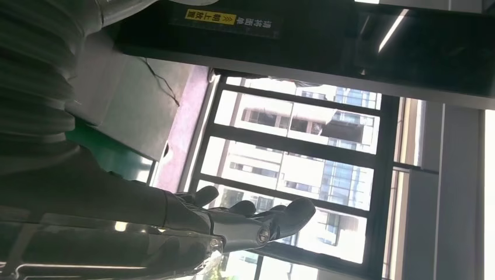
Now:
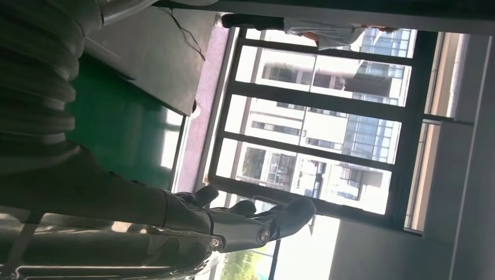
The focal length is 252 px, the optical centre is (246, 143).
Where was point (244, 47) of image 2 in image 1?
[224, 91]
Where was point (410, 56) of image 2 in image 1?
[378, 107]
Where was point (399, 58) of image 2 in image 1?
[368, 109]
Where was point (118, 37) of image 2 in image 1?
[82, 83]
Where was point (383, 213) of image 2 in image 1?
[360, 262]
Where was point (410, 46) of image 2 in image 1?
[377, 98]
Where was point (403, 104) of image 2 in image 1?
[374, 152]
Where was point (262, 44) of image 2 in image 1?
[242, 89]
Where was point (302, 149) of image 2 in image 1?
[280, 192]
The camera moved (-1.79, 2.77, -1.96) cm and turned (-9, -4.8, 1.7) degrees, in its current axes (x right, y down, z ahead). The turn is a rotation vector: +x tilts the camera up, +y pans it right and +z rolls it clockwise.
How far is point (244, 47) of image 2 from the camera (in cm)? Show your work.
In image 1: (224, 91)
Lens distortion: small
With the camera's turn undone = (224, 91) rotated by (9, 4.8, -1.7) degrees = (242, 49)
Shift in x = 242 - 244 = -2 px, too small to triangulate
Depth by eye ~ 293.4 cm
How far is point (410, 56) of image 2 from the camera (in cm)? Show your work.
In image 1: (378, 107)
Lens distortion: small
With the camera's turn undone = (378, 107) rotated by (9, 4.8, -1.7) degrees = (410, 58)
Shift in y = 58 - 56 = 2 px, too small to triangulate
Depth by eye ~ 248.6 cm
